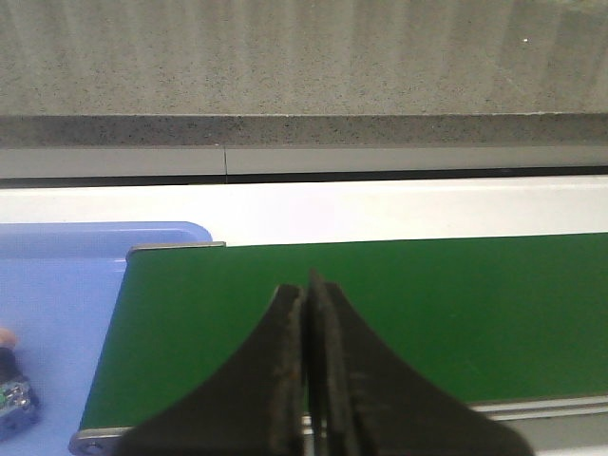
Pixel (591,309) is how far from the camera? [centimeters]

35.2

distance from camera to pixel (30,407)? [centimeters]

32.8

Is pixel (415,125) less than 110 cm out from the lens? Reply YES or NO.

YES

Along the viewing direction, how far away is pixel (421,388)? [centimeters]

6.8

How much distance lies between pixel (591,309) and pixel (575,297), point to point? [centimeters]

1.3

